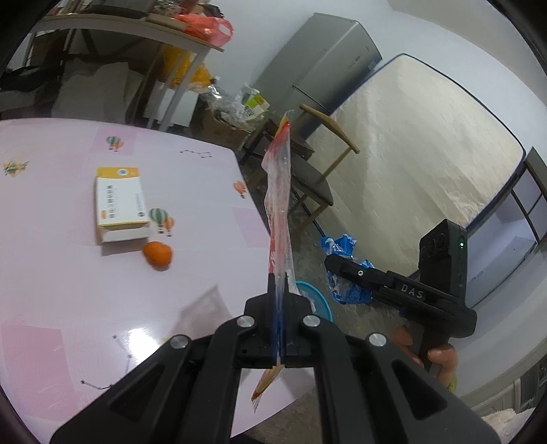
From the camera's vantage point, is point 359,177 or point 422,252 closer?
point 422,252

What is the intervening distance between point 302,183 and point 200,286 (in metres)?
0.79

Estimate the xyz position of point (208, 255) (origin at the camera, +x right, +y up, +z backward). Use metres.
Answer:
(-0.094, -0.037, -0.292)

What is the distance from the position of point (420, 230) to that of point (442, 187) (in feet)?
1.11

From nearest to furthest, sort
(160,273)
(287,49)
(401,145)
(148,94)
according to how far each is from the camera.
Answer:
(160,273) → (148,94) → (401,145) → (287,49)

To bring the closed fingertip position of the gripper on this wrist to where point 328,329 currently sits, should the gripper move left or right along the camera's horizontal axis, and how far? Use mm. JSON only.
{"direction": "right", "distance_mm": 21}

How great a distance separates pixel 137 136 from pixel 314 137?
1.62 metres

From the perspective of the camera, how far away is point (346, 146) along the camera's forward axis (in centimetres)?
150.4

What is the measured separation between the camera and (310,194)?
98.3 centimetres

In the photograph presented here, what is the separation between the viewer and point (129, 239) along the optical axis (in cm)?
22.3

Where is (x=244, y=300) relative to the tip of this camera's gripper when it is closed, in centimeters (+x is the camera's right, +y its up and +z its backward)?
(-4.0, -6.4, -14.6)

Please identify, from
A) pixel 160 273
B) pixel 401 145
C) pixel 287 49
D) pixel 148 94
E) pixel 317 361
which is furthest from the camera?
pixel 287 49

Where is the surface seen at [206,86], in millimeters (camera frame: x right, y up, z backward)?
(-543, 1150, -1341)

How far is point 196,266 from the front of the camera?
0.871 ft

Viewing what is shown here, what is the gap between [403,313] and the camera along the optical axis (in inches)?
5.90

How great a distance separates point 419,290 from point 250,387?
8.00 inches

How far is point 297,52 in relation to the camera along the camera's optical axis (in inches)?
53.00

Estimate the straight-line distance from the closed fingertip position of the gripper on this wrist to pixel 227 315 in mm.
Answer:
148

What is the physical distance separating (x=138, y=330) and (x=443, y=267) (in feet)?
1.04

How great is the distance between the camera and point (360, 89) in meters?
1.42

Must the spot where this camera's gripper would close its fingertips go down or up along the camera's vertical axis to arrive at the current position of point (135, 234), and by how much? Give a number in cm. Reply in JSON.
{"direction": "up", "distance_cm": 2.8}

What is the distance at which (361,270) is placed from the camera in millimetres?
181

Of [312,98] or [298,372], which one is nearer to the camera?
[298,372]

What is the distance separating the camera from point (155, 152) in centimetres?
34.9

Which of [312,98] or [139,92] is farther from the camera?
[312,98]

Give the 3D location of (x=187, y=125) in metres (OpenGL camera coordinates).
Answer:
(-0.646, 0.779, -1.341)

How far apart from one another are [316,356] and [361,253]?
1.47m
